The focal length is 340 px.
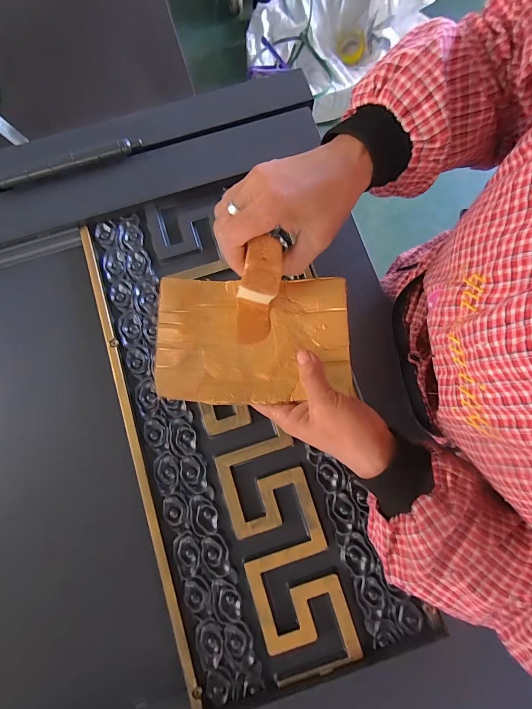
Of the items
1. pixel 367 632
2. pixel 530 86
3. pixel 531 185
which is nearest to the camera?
pixel 531 185

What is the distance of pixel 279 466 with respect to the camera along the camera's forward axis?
39.7cm

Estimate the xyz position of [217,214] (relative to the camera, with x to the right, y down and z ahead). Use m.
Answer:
(-0.040, -0.112, 0.263)

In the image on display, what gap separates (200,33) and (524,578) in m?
1.988

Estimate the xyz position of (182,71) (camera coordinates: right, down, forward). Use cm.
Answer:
(-43.0, -143.5, 163.4)

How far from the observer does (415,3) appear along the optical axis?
120.5 cm

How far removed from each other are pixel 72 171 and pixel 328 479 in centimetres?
49.2

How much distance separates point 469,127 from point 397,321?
201 millimetres

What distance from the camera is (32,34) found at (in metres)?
1.159

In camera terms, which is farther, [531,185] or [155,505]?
[155,505]

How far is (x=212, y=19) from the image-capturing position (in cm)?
151.3

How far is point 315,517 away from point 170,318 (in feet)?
0.874

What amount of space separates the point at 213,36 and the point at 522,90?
1.746 meters

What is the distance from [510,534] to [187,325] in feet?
0.967

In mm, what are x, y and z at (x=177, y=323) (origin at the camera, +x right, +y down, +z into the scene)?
(-80, -29, 297)

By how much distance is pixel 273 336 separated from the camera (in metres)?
0.308

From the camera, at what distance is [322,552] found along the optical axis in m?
0.375

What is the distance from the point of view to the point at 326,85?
4.177 ft

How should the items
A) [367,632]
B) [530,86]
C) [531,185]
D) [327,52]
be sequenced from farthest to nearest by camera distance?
[327,52], [367,632], [530,86], [531,185]

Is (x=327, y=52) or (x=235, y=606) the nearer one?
(x=235, y=606)

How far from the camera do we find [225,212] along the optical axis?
25.2 centimetres

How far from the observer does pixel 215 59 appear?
143.9 cm

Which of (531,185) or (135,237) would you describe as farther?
(135,237)
